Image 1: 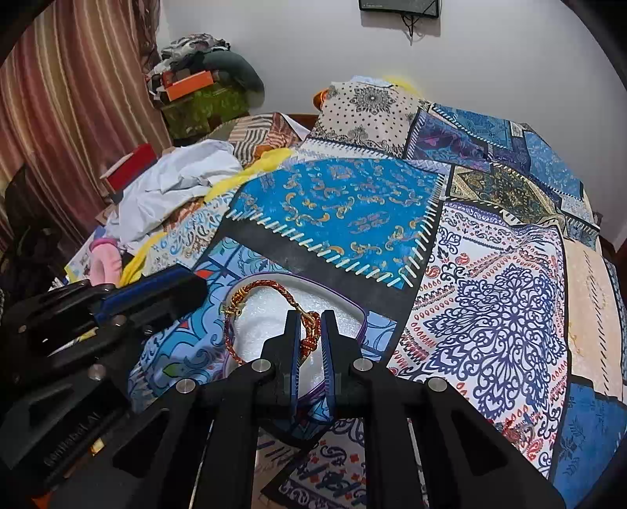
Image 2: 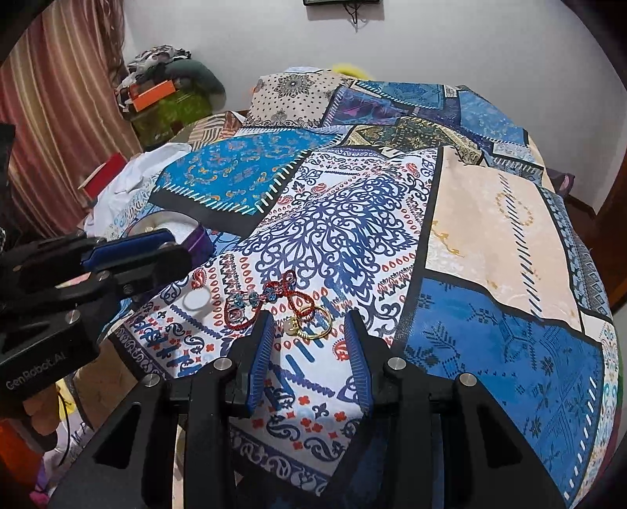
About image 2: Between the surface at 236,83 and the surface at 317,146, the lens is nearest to the surface at 317,146.
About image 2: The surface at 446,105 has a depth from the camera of 0.484 m.
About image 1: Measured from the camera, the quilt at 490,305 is 0.137 m away.
